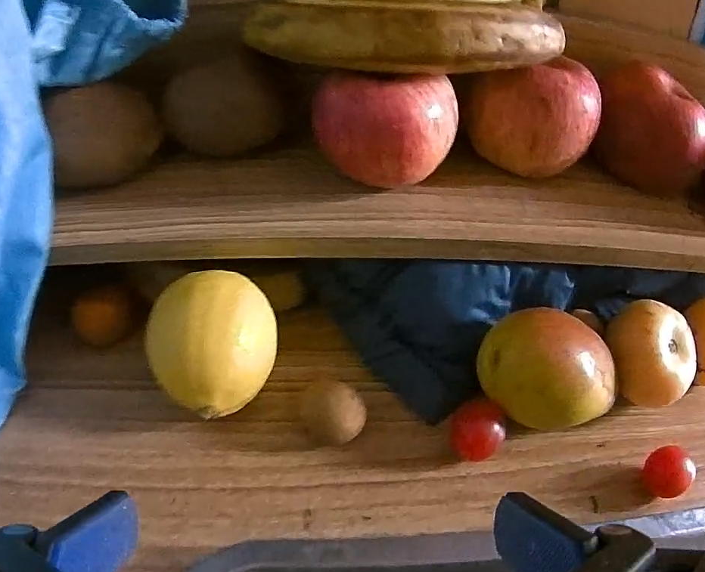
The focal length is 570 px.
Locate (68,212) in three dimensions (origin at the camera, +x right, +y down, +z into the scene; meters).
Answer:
(-0.126, -0.036, 0.230)

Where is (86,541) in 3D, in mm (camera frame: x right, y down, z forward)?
(-53, 50, 95)

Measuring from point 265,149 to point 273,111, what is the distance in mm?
24

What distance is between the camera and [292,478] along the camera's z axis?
8.55 inches

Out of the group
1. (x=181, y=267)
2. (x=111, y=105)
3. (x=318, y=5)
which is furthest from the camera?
(x=181, y=267)

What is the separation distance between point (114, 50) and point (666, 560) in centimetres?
25.5

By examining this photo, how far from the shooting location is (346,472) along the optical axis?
22.1 cm

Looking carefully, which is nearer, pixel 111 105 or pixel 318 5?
pixel 318 5

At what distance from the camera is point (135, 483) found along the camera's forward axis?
0.687 ft

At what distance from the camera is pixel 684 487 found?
0.205 m

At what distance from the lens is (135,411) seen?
0.769 feet

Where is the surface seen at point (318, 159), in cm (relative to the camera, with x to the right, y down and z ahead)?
(-1.5, -6.0, 25.9)

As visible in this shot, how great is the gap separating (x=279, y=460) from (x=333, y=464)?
0.073 ft

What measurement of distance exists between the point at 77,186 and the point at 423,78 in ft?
0.515

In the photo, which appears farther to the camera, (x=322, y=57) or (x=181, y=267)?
(x=181, y=267)

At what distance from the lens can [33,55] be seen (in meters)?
0.195

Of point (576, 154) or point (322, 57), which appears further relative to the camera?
point (576, 154)

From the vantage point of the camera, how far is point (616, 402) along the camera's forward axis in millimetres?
250

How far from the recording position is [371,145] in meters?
0.215

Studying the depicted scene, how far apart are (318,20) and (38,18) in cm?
11.9

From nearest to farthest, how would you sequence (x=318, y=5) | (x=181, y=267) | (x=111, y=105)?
(x=318, y=5), (x=111, y=105), (x=181, y=267)

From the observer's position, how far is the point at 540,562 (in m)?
0.105

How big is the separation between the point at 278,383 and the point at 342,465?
0.164 feet
